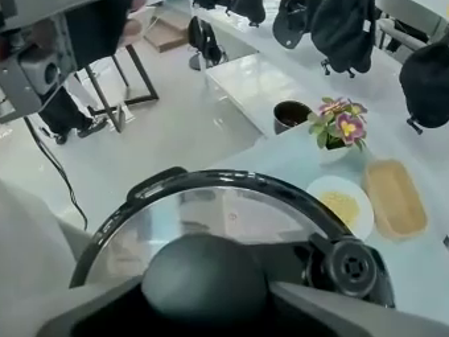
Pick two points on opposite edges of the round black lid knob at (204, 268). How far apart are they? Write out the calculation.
Actual span ≈ 3.6 cm
Opposite edges: (204, 234), (204, 324)
Span in the image = 324 − 234 = 90 px
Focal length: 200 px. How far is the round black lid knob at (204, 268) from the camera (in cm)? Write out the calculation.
Distance = focal length × actual span / span in the image = 200 × 3.6 / 90 = 8.0 cm
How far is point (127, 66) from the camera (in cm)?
198.5
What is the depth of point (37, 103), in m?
0.125
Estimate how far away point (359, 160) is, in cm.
40.9
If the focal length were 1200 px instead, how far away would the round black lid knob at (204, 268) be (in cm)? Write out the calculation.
Distance = focal length × actual span / span in the image = 1200 × 3.6 / 90 = 48.0 cm
